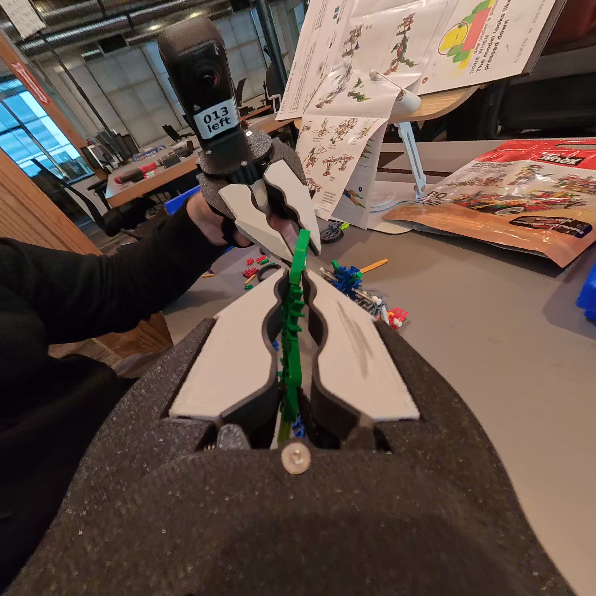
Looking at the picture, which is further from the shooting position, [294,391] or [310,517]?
[294,391]

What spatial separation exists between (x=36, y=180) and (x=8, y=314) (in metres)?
6.210

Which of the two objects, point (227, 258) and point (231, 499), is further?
point (227, 258)

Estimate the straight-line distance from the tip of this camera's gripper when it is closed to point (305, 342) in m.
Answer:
0.169

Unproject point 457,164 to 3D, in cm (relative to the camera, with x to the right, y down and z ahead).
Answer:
(33.0, -27.7, 51.7)

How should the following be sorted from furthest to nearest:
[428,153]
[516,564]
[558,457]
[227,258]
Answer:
[428,153], [227,258], [558,457], [516,564]

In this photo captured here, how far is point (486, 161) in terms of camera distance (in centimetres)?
47.8

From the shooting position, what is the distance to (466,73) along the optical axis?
0.868 feet

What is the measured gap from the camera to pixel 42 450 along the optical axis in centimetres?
21.1

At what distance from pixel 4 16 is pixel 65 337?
19.817ft

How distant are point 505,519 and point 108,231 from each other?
2.734m

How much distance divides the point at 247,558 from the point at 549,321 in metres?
0.311

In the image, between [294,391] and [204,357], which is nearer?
[204,357]

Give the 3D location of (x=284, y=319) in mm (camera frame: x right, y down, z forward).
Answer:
(-7, 12, 142)

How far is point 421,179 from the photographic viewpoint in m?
0.427

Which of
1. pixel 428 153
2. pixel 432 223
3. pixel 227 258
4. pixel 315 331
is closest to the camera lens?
pixel 315 331

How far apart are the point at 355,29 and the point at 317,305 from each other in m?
0.503

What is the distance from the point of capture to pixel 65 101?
4872 mm

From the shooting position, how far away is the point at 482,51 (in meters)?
0.255

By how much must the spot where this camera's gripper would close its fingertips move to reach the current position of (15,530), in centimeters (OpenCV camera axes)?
(-19.6, 17.5, 2.0)

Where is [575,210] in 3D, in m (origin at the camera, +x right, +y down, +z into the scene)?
(0.330, -0.104, 0.298)

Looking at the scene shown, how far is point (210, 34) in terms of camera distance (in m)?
0.169

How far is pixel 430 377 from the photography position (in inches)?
2.91

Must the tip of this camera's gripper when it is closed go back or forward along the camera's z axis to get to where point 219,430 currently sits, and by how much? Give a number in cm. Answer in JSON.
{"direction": "back", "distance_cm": 9.1}

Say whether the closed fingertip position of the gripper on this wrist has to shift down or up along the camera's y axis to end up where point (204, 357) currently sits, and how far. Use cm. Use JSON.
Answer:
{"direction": "down", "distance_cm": 3.4}

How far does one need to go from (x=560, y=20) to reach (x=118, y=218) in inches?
114.92

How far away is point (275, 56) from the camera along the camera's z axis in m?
1.055
